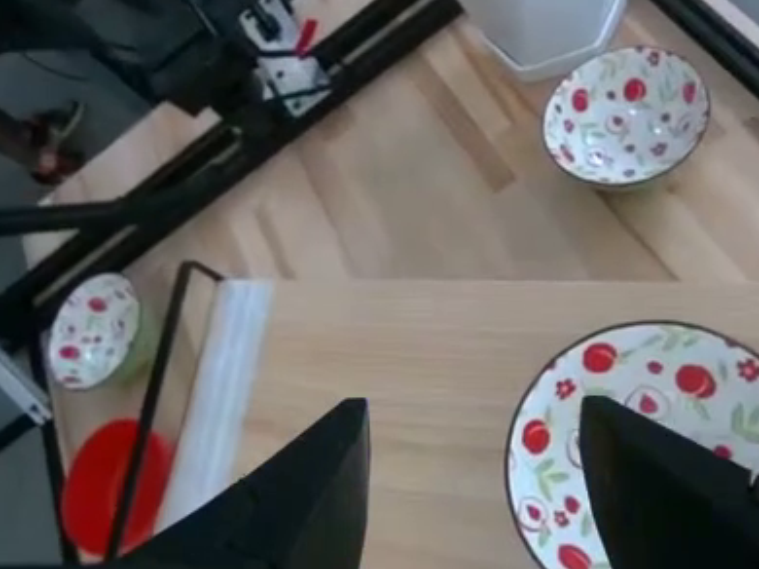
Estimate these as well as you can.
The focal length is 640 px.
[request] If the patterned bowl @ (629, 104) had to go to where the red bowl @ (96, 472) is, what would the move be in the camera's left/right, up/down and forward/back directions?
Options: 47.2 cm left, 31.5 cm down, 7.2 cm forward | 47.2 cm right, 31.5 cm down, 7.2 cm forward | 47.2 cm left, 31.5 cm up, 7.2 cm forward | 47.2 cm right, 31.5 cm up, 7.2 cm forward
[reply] 47.2 cm left, 31.5 cm down, 7.2 cm forward
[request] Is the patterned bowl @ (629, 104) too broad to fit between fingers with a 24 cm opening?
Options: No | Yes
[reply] No
